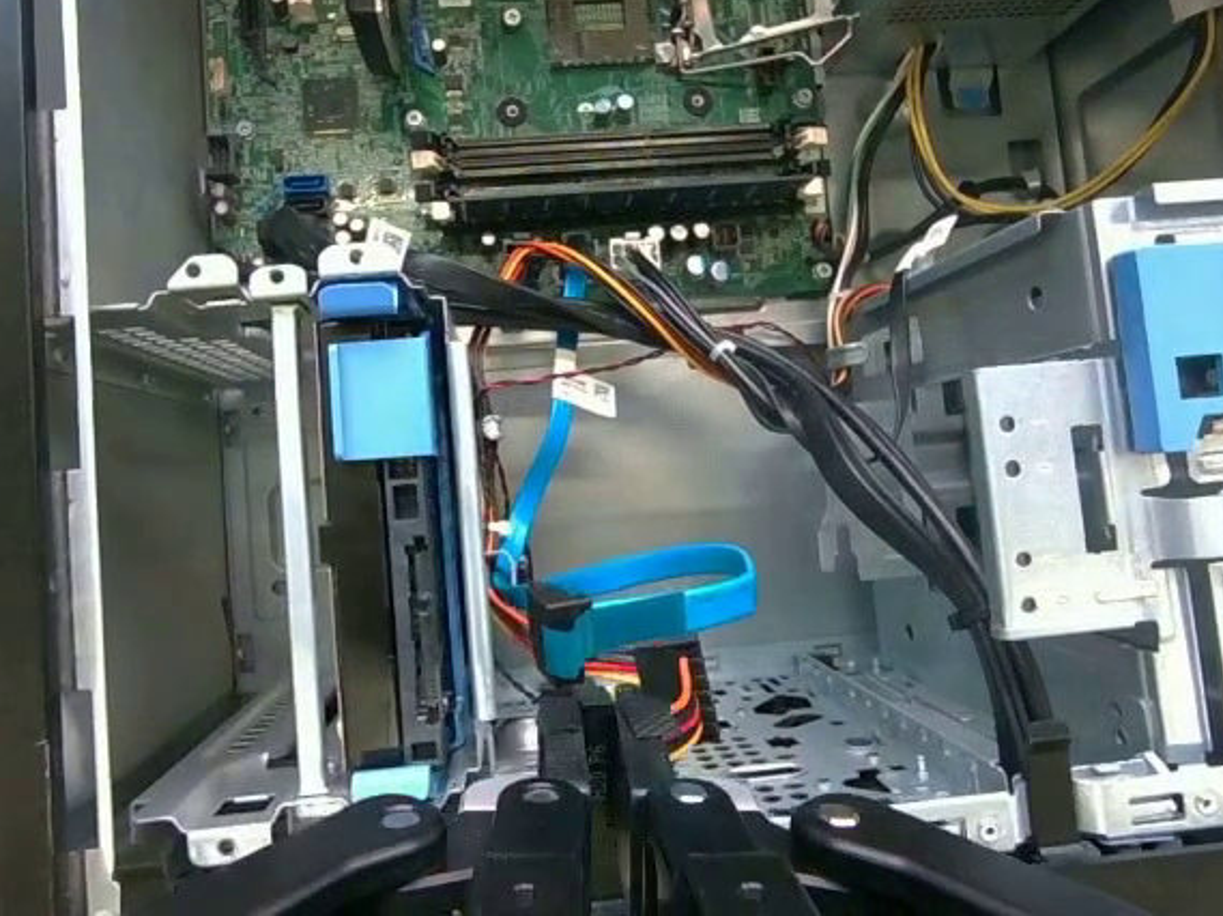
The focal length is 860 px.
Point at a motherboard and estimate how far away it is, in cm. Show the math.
Pixel: (456, 65)
Opposite edges: (209, 94), (819, 94)
Span in the image = 819 − 209 = 610 px
Actual span ≈ 24.4 cm
Distance = focal length × actual span / span in the image = 860 × 24.4 / 610 = 34.4 cm
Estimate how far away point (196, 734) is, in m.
0.27
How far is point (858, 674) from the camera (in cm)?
32.8
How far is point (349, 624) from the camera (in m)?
0.19
